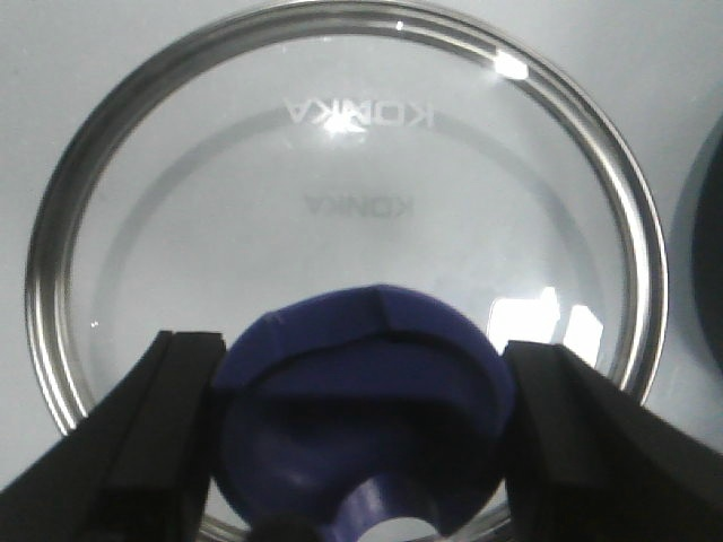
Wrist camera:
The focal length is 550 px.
[request] What's the distance from my viewpoint to point (359, 407)? Answer in a sentence.
[reply] The camera is 8.9 cm from point (359, 407).
[request] How far is point (458, 410) from me, looking through this camera? Answer in a sentence.
[reply] It's roughly 9.0 cm from the lens.
[request] Compare point (358, 408) with point (304, 282): which one is closer to the camera? Answer in a sentence.
[reply] The closer one is point (358, 408).
[request] Measure how far point (359, 407) and point (402, 104) are from each other. Tell me briefly.
[reply] Just about 11.0 cm.
[request] How far off is point (502, 282) from whoever took this picture? Tell me briefly.
[reply] Roughly 18.7 cm.
[request] Distance of point (522, 306) from the lens? Answer in a sentence.
[reply] Its depth is about 18.9 cm.
